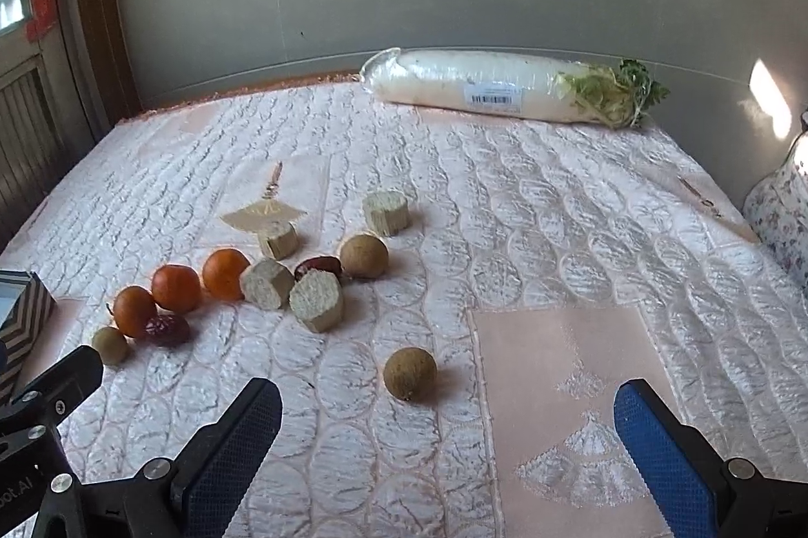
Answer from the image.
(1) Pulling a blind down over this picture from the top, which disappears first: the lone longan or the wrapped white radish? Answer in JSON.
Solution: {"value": "the wrapped white radish"}
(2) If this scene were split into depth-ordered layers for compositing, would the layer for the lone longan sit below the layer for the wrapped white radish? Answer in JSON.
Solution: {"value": "no"}
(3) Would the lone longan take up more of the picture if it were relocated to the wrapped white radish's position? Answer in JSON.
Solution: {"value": "no"}
